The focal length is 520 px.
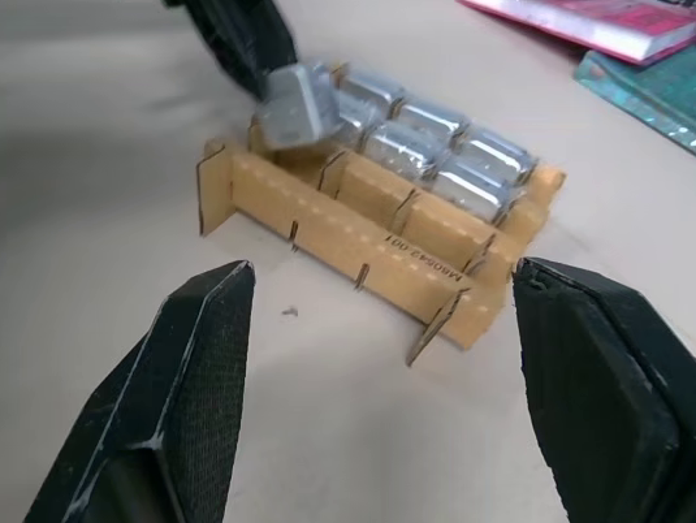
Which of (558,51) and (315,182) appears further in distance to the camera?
(558,51)

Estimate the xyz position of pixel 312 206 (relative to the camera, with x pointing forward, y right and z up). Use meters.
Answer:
(0.265, -0.018, 0.029)

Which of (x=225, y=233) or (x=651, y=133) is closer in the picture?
(x=225, y=233)

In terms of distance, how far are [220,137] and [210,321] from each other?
286 millimetres

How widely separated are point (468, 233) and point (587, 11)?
369mm

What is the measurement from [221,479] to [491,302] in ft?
0.63

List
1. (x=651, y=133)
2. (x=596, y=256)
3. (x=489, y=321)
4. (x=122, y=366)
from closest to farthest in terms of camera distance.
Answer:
1. (x=122, y=366)
2. (x=489, y=321)
3. (x=596, y=256)
4. (x=651, y=133)

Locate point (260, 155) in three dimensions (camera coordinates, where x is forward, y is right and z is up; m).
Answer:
(0.290, -0.050, 0.061)

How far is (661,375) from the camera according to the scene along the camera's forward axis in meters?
0.06

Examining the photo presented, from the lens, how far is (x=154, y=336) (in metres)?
0.07

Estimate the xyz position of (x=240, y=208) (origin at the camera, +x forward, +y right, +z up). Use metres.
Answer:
(0.296, -0.063, 0.031)

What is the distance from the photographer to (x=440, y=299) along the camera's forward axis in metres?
0.26

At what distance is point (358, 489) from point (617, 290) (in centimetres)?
16.5

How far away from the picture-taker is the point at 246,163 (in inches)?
10.60

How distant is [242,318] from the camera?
9.4 centimetres

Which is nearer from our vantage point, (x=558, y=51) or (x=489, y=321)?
(x=489, y=321)

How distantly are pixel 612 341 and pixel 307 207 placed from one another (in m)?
0.21

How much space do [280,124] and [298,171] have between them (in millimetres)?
35

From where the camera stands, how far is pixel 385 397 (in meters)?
0.24

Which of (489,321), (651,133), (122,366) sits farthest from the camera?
(651,133)

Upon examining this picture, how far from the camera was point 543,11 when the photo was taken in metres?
0.52

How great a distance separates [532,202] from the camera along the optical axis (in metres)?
0.31

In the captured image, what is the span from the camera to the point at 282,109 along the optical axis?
0.26 metres
